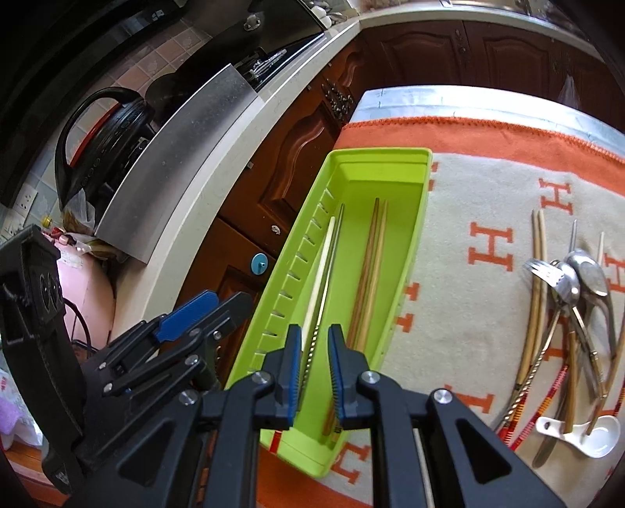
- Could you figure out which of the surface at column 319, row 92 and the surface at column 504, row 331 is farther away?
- the surface at column 319, row 92
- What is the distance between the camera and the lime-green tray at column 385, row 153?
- about 22.0 cm
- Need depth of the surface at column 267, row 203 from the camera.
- about 38.8 cm
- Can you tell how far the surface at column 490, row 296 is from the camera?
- about 16.0 cm
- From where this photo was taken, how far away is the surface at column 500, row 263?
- about 16.3 cm
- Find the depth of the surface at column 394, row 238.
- about 22.2 cm
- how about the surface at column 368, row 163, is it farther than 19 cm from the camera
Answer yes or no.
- yes
